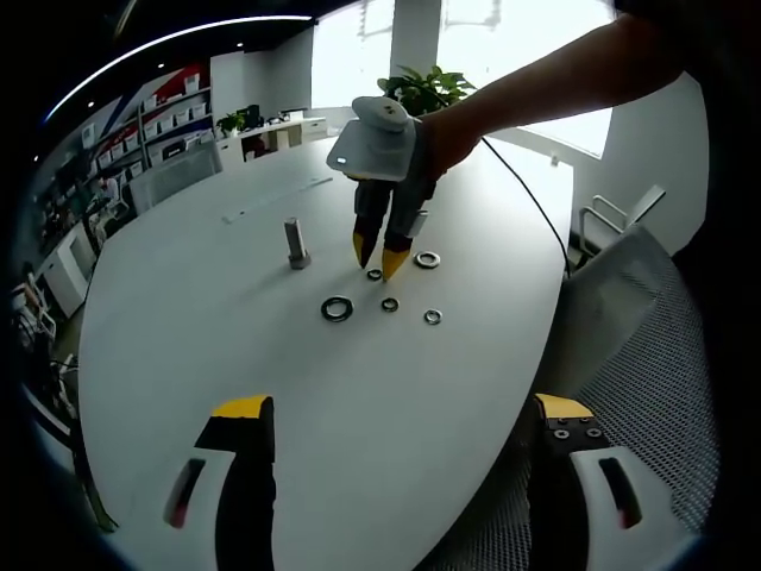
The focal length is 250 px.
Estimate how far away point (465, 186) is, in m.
0.59
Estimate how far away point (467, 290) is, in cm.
29.6
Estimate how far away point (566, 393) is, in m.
0.19
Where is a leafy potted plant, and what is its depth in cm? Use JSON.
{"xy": [413, 89], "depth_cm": 65.6}
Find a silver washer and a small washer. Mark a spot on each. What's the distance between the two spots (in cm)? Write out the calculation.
Silver washer: pixel (432, 315), depth ≈ 26.6 cm
Small washer: pixel (337, 300), depth ≈ 27.5 cm
Gap across the image ≈ 10.5 cm
Depth gap = 27.5 - 26.6 = 0.9 cm
Distance = sqrt(gap across the image^2 + depth gap^2) = sqrt(10.5^2 + 0.9^2) = 10.5 cm
